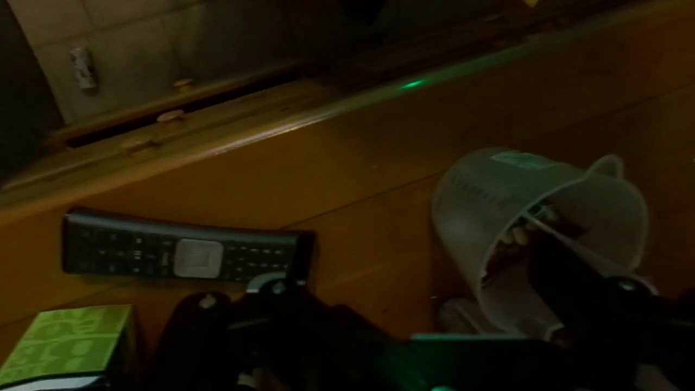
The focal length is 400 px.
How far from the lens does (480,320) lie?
0.364m

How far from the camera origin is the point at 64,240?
0.957ft

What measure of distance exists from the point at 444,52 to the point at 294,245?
24.2 cm

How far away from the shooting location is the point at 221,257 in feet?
1.071

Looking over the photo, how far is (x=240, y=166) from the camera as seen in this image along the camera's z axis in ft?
1.071

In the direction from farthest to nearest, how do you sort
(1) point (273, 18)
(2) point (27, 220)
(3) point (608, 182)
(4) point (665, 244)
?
1. (1) point (273, 18)
2. (4) point (665, 244)
3. (2) point (27, 220)
4. (3) point (608, 182)

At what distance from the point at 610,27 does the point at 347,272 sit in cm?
32.7

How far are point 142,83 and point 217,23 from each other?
10.50 inches

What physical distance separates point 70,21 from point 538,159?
1.186m

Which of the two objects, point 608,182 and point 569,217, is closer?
point 608,182

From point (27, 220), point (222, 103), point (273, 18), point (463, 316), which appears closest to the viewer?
point (27, 220)

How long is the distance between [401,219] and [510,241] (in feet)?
0.321

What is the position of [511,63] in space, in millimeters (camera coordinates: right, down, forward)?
(141, -117, 348)

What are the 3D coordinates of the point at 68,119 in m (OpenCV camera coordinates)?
(-0.772, -0.215, 1.095)

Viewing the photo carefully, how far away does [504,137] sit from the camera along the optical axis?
0.373 meters

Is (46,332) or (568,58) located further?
(568,58)

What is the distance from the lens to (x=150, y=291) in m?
0.350

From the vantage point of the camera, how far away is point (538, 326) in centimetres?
31.6

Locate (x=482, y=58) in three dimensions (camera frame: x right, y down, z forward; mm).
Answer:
(116, -121, 347)

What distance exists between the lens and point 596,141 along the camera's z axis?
39.9 cm

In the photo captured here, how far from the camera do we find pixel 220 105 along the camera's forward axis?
0.705m

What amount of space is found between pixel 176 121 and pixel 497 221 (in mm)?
534
